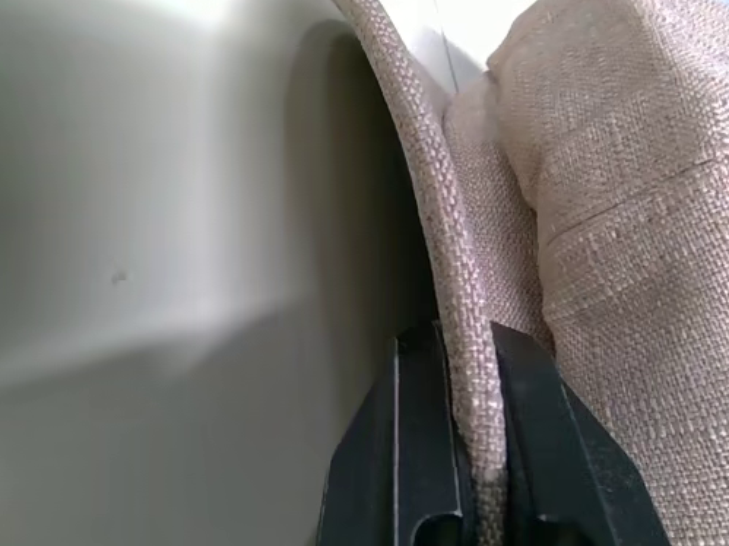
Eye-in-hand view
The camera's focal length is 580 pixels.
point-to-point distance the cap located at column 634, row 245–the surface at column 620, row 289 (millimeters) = 7
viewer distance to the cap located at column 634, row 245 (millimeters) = 87
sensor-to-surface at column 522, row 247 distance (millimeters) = 112
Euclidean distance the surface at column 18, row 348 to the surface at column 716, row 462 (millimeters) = 94
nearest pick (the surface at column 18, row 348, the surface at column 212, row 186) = surface at column 18, row 348
